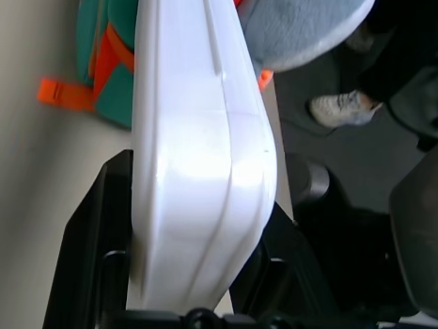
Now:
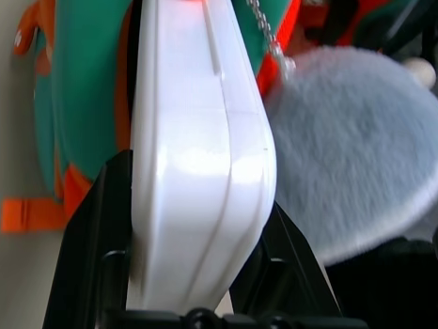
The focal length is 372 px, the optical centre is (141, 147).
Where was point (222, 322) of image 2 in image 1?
on the gripper
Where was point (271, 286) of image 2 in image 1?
on the gripper
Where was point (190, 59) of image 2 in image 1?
moved
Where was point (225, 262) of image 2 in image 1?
on the gripper
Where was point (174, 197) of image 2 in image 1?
moved
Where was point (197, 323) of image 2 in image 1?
on the gripper
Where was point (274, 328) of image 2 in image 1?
on the gripper
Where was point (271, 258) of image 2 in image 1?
on the gripper
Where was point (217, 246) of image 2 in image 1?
on the gripper
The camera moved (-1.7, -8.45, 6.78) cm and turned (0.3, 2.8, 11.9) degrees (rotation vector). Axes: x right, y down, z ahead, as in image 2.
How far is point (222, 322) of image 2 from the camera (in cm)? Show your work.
Same point in image 1: it moves with the camera, so can't triangulate
Estimated depth ≈ 6.3 cm
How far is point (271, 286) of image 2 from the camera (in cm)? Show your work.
Same point in image 1: it moves with the camera, so can't triangulate
Estimated depth ≈ 8.8 cm
